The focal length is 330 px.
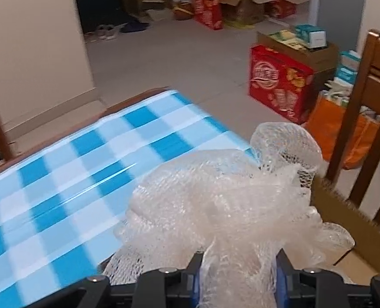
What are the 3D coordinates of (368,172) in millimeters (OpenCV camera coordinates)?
(400, 38, 666)

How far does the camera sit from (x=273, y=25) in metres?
3.003

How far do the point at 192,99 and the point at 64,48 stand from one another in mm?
896

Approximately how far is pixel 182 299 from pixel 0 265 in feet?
1.381

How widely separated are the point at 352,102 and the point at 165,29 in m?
2.826

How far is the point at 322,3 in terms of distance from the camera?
188.8 centimetres

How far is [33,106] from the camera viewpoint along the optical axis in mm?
1983

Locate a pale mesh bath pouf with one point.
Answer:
(219,207)

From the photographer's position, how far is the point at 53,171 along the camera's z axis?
1.730 ft

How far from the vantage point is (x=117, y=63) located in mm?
2606

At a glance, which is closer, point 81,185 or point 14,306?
point 14,306

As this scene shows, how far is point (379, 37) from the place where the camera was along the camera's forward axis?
1.772 feet

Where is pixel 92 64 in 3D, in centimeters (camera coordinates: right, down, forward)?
(-85.0, -76.6, 266.4)

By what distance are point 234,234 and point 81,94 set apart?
7.205 feet

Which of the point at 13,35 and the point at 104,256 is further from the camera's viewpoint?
the point at 13,35

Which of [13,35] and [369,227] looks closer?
[369,227]

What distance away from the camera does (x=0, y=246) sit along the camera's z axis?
41.8cm

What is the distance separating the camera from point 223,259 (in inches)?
5.01
